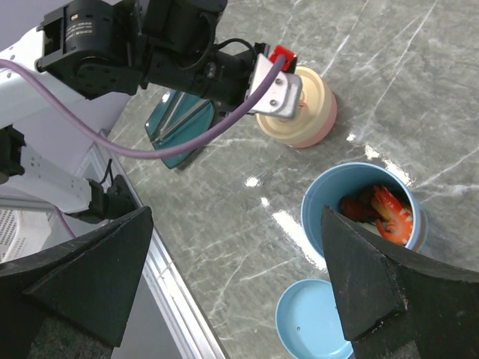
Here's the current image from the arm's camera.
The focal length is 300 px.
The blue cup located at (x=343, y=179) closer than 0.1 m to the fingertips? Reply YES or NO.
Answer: NO
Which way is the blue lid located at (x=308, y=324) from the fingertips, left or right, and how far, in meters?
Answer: right by 0.096 m
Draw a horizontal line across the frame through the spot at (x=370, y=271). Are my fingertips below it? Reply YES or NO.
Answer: NO
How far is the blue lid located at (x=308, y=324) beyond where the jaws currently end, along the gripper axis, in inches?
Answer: around 1.0 in
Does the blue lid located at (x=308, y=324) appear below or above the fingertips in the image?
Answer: below
